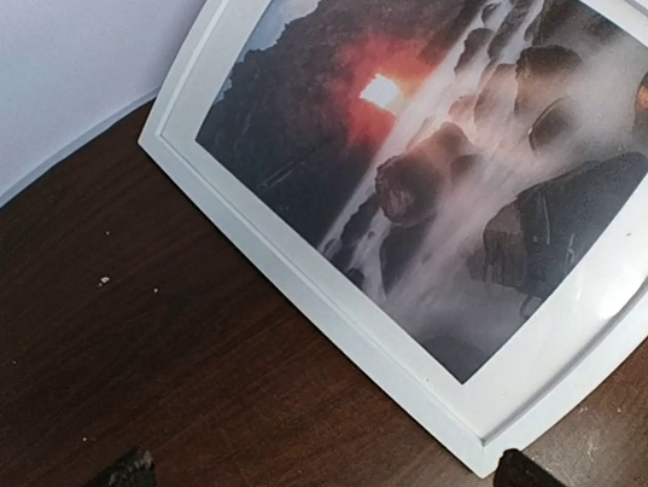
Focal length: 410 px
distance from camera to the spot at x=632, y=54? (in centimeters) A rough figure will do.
18 cm
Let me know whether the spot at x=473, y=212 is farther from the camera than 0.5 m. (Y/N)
N
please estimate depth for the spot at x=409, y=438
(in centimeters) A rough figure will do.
27 cm
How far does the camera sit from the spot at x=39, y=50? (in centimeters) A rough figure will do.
31 cm
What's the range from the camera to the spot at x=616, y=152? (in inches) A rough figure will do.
8 in
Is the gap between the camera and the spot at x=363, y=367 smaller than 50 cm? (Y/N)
Y
